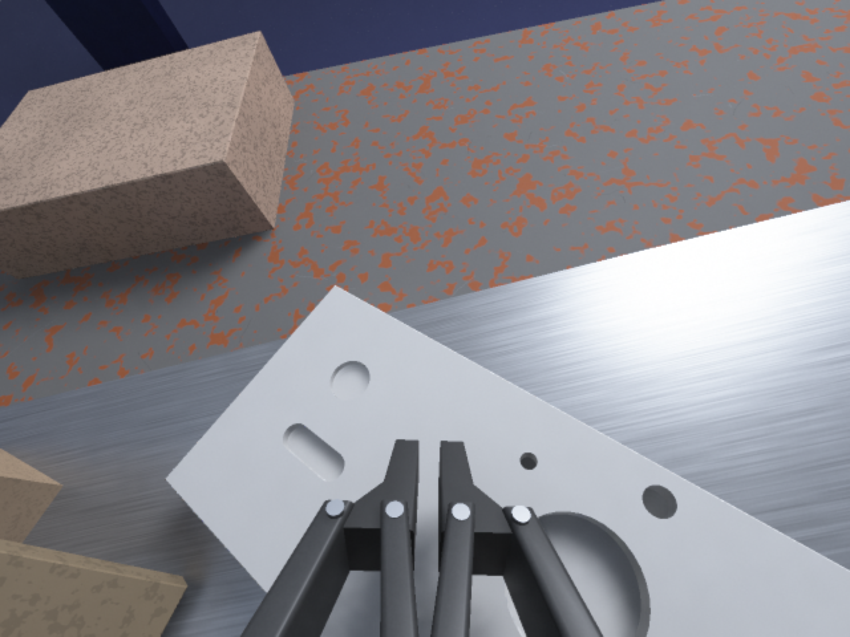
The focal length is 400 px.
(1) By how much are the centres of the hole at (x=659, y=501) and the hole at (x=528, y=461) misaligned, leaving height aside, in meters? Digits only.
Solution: 0.043
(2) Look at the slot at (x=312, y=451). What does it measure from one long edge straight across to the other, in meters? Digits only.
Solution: 0.011
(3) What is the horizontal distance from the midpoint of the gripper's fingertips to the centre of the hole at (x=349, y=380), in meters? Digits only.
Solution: 0.056
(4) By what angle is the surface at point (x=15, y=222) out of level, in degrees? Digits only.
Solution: 90
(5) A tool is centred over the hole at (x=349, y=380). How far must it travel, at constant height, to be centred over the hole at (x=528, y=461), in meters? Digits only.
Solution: 0.080
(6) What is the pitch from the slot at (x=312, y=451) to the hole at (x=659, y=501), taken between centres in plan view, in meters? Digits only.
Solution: 0.126
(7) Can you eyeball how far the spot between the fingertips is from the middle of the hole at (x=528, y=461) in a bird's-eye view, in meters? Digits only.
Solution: 0.033
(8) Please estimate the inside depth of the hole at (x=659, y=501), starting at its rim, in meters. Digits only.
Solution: 0.010
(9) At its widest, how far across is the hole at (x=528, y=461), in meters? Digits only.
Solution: 0.006
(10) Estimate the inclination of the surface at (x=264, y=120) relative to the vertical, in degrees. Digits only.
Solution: 0
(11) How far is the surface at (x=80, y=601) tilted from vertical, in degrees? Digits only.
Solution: 33
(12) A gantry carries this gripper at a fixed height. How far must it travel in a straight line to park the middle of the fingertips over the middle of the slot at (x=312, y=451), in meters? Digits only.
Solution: 0.053
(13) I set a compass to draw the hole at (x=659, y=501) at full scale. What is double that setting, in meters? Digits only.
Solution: 0.010
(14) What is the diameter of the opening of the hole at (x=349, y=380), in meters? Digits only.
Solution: 0.018
